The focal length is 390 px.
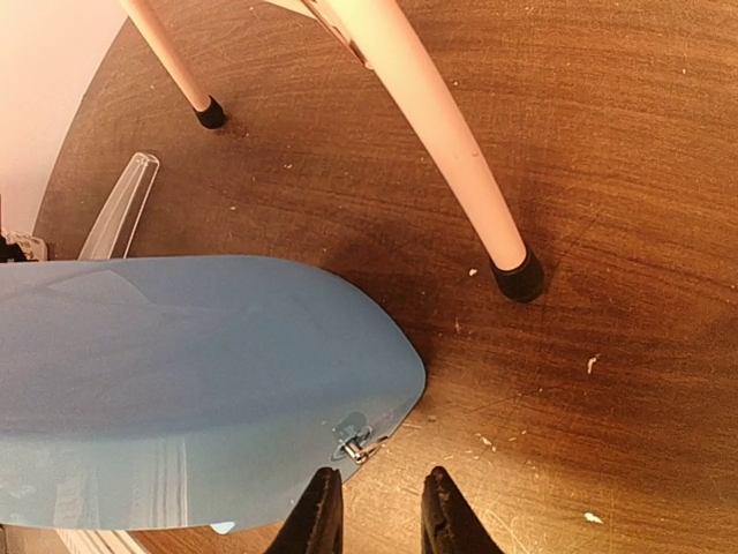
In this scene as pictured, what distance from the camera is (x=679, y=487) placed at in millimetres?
114

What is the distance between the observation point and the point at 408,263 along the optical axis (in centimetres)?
18.7

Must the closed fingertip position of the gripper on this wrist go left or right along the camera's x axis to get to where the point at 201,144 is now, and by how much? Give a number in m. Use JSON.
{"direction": "left", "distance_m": 0.139}

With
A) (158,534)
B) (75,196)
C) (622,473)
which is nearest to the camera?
(622,473)

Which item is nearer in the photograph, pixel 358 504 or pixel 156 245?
pixel 358 504

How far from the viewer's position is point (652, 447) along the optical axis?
0.408ft

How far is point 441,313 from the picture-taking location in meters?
0.175

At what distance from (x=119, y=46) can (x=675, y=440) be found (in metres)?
0.765

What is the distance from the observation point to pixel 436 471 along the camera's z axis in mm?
87

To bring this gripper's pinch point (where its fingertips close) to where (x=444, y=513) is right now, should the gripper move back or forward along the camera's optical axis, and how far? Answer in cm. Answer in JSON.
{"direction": "back", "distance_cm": 2.4}

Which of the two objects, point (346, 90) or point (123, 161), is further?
point (123, 161)

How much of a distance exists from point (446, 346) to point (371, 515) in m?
0.092

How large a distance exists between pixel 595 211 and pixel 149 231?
312 mm

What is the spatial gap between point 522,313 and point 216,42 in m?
0.360

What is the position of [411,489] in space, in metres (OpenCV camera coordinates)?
(0.017, 0.100, 0.163)

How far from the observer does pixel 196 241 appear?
0.836 ft

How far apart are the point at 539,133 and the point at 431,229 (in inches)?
2.86

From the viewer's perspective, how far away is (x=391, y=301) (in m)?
0.186

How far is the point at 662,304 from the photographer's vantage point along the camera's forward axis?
13.5 cm

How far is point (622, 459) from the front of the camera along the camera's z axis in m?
0.129

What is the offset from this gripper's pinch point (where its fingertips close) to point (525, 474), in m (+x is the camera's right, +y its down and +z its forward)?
(0.063, 0.031, 0.052)

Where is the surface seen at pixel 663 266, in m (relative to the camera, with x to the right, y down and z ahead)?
(0.125, -0.004, 0.137)

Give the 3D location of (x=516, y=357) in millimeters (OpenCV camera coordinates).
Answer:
(60, 35, 158)

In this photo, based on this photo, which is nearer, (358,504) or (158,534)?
(358,504)

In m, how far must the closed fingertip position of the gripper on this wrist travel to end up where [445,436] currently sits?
0.079

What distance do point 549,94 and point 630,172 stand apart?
0.192 feet

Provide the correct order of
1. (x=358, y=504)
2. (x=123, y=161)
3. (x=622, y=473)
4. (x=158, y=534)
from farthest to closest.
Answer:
(x=123, y=161) → (x=158, y=534) → (x=358, y=504) → (x=622, y=473)
